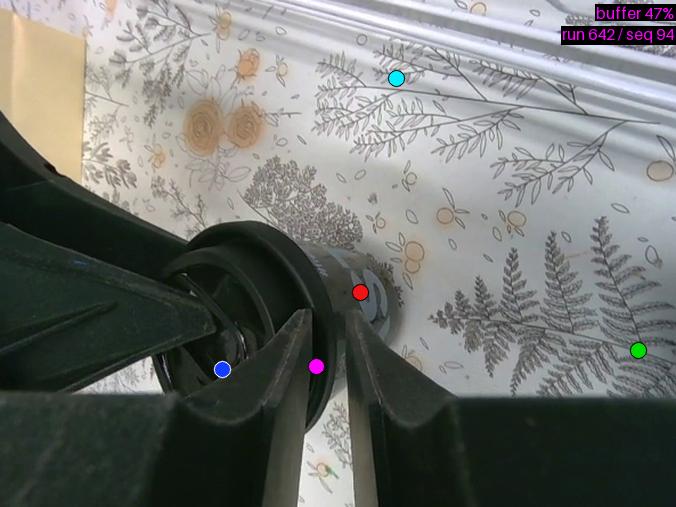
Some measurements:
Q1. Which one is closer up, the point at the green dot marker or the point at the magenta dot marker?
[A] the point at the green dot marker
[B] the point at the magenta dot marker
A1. B

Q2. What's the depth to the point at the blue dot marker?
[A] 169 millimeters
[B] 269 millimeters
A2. A

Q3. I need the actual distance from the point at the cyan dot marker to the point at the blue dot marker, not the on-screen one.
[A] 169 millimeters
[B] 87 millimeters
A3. A

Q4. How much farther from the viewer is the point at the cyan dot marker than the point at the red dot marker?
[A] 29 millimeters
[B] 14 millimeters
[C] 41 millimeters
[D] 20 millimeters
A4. C

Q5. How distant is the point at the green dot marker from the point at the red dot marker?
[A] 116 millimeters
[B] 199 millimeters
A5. A

